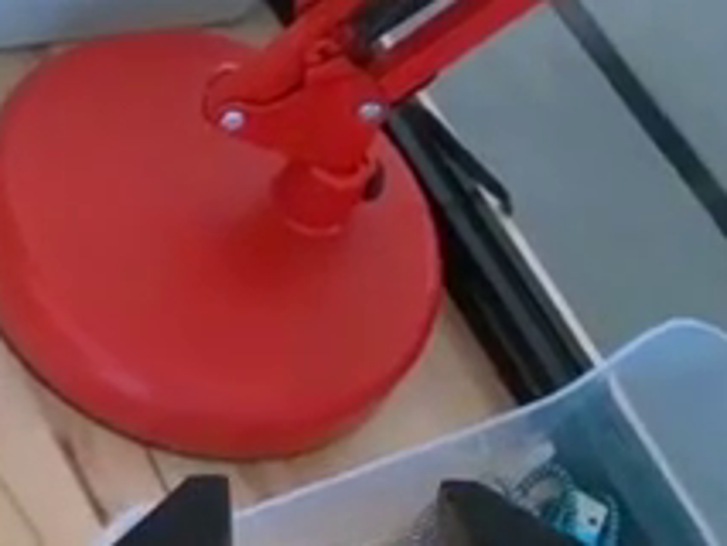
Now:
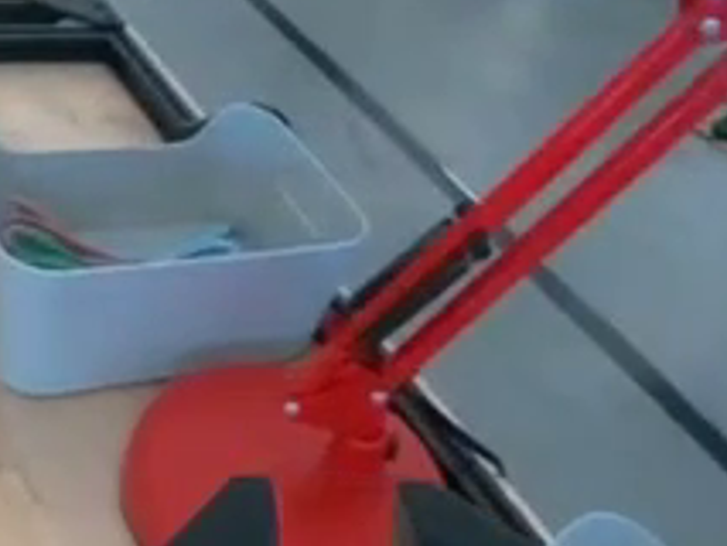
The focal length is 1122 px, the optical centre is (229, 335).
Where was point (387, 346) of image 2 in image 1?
[389, 37]
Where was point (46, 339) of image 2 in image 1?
out of view
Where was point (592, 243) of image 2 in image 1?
out of view
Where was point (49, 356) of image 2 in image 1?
out of view
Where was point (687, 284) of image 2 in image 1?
out of view
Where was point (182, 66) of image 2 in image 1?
out of view
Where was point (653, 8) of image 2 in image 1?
out of view
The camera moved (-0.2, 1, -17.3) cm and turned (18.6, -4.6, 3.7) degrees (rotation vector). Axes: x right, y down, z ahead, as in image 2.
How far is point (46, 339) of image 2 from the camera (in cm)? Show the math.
Same point in image 1: out of view, so can't triangulate
Estimated depth ≈ 51.3 cm
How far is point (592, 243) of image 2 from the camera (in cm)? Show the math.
Same point in image 1: out of view, so can't triangulate
Estimated depth ≈ 278.7 cm
